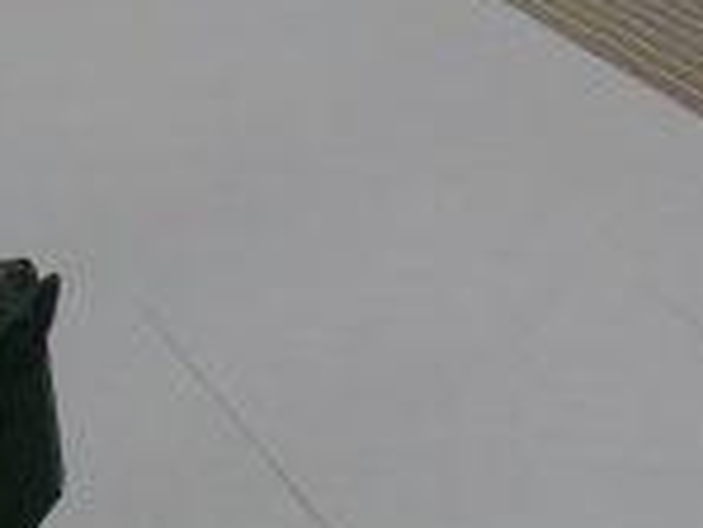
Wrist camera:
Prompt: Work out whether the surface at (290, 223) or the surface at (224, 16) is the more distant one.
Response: the surface at (224, 16)

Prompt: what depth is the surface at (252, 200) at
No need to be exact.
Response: ~12 inches

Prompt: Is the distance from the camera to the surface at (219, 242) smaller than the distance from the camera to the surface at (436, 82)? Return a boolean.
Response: true

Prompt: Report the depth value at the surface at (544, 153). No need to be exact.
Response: ~13 inches

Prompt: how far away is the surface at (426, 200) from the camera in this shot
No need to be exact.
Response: ~12 inches

